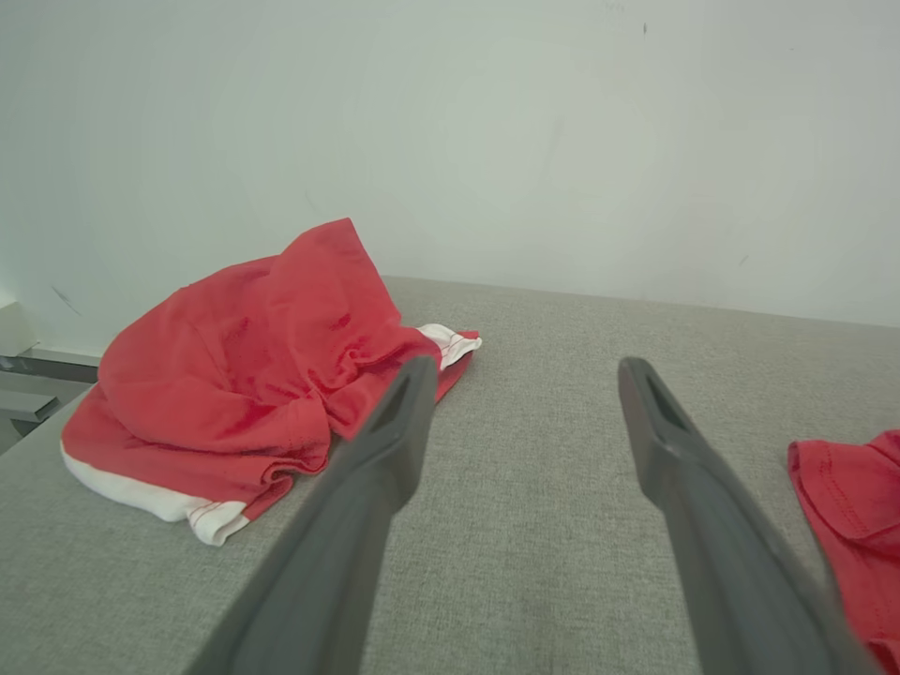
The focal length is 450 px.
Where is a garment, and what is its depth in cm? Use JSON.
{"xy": [249, 371], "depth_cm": 27.6}
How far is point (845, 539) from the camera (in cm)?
20.5
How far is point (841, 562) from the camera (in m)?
0.196
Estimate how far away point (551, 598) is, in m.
0.185
